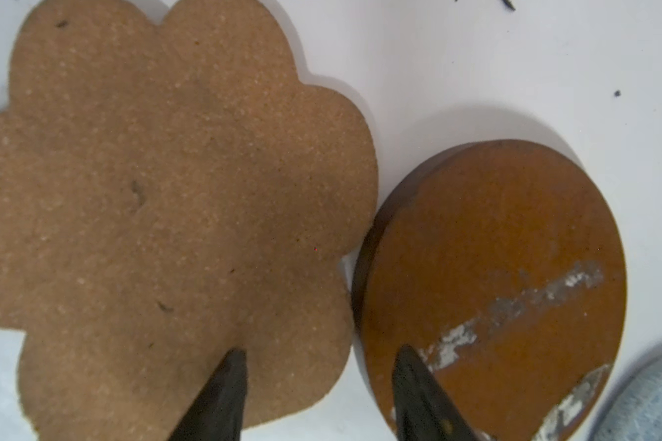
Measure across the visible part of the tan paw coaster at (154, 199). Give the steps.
True span: about 12.6 cm
Edge pixels: (27, 17), (289, 413)
Apparent span = sqrt((289 - 27)^2 + (413 - 17)^2) = 475 px
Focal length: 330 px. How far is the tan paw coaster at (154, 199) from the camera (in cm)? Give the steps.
Distance = focal length * true span / apparent span = 330 * 12.6 / 475 = 8.8 cm
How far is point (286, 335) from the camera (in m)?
0.102
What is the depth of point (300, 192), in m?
0.102
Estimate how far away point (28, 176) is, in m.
0.086
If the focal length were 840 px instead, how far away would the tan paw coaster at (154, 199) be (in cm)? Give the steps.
Distance = focal length * true span / apparent span = 840 * 12.6 / 475 = 22.3 cm
